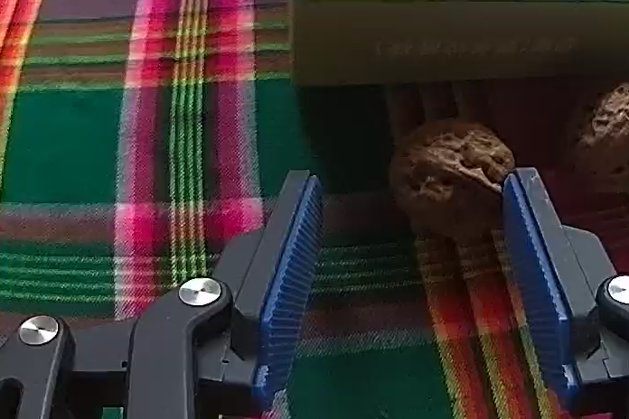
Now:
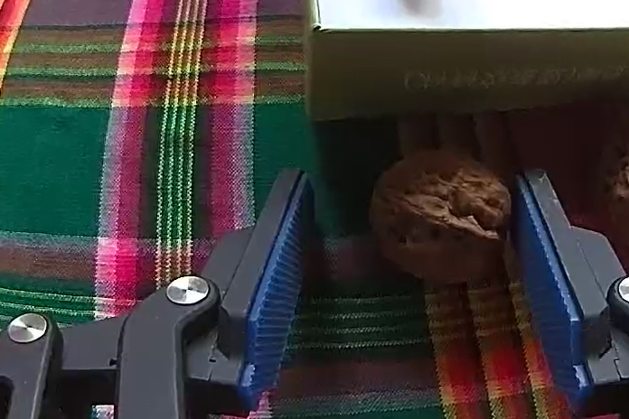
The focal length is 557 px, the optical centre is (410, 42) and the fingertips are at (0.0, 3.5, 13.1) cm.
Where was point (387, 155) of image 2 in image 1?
[373, 120]
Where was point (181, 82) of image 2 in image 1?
[187, 64]
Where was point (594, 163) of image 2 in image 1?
[564, 123]
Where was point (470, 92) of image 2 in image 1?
[439, 60]
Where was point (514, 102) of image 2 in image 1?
[486, 70]
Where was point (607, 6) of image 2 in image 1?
out of view
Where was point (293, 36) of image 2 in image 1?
[286, 20]
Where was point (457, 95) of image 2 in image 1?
[429, 63]
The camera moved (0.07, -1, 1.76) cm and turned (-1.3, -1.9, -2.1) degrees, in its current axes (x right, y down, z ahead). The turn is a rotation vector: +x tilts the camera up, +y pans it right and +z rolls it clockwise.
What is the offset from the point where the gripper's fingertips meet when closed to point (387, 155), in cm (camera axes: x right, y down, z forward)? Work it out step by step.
Same point in image 1: (373, 120)
Lens distortion: small
Without the rotation = (373, 120) rotated by (1.3, 1.9, 2.1) degrees = (389, 106)
Parallax in y = 106 - 155 = -49 px
Pixels from centre = 106 - 42 = 64 px
Depth = (focal length * move down - pixels from centre * move ahead) / parallax = (557 * (-1) - 64 * 1.76) / (-49) = (-557 - 112.64) / (-49) = -669.64 / (-49) = 13.7 cm
Right of the camera = (x - centre x) * depth / focal length = (387 - 410) * 13.7 / 557 = -0.6 cm
Down from the camera = (y - centre y) * depth / focal length = (155 - 42) * 13.7 / 557 = 2.8 cm
From the fingertips = (right, down, depth) - fingertips = (-0.6, 2.8, 13.7) - (0.0, 3.5, 13.1) = (-0.6, -0.7, 0.6) cm
Between the fingers? maybe
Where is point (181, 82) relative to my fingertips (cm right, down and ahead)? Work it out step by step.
Same point in image 1: (187, 64)
Lens distortion: large, but it has little effect on this depth
Without the rotation = (187, 64) rotated by (1.3, 1.9, 2.1) degrees = (208, 43)
Parallax in y = 43 - 82 = -39 px
Pixels from centre = 43 - 42 = 1 px
Depth = (focal length * move down - pixels from centre * move ahead) / parallax = (557 * (-1) - 1 * 1.76) / (-39) = (-557 - 1.76) / (-39) = -558.76 / (-39) = 14.3 cm
Right of the camera ~ -6.3 cm
Down from the camera ~ 1.1 cm
From the fingertips = (right, down, depth) - fingertips = (-6.3, 1.1, 14.3) - (0.0, 3.5, 13.1) = (-6.3, -2.4, 1.2) cm
Between the fingers? no
